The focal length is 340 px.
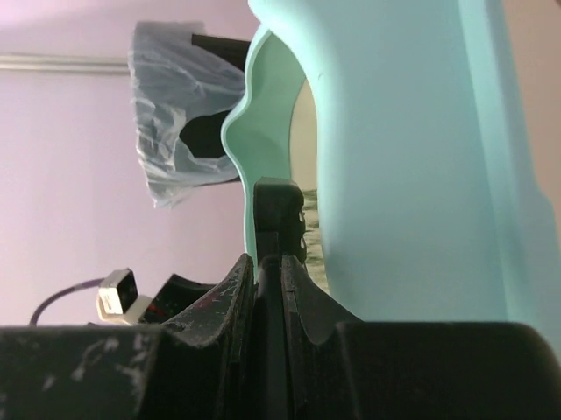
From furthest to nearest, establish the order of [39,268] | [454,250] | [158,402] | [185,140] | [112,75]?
[112,75], [39,268], [185,140], [454,250], [158,402]

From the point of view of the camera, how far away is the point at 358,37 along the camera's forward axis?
0.483ft

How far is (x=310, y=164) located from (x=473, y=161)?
1.039 feet

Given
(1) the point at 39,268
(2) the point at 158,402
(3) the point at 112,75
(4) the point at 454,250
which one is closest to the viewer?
(2) the point at 158,402

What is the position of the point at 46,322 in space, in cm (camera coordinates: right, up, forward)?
(-52.9, -24.7, 76.6)

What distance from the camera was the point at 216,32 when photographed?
76.7 centimetres

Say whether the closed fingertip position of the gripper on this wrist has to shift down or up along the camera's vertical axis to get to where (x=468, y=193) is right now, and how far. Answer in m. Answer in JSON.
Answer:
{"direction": "up", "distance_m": 0.028}

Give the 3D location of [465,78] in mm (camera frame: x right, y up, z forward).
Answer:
(78, 57, 143)

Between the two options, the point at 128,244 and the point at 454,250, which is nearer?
the point at 454,250

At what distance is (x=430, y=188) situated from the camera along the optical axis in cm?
13.9

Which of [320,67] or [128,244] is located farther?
[128,244]

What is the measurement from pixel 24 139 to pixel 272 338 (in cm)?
92.2

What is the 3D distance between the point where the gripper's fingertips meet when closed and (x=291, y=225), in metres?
0.041

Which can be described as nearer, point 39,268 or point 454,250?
point 454,250

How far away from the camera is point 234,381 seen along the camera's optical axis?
0.217ft

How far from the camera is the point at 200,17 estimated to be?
2.328ft

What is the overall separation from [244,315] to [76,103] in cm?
91.4

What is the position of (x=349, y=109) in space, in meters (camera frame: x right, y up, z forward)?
(0.029, 0.044, 0.144)

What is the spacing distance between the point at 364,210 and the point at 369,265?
2.2 cm

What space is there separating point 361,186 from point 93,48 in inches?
34.20

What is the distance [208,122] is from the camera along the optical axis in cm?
39.0

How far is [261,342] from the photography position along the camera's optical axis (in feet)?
0.335

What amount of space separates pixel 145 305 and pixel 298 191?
31.6 centimetres

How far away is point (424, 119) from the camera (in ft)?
0.466

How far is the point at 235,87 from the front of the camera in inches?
15.68

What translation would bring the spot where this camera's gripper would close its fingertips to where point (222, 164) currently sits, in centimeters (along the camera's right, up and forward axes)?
(-6.6, 7.8, 26.5)

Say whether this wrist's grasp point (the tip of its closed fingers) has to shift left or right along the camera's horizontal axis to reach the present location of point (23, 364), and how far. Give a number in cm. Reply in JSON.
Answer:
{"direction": "left", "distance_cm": 2.0}
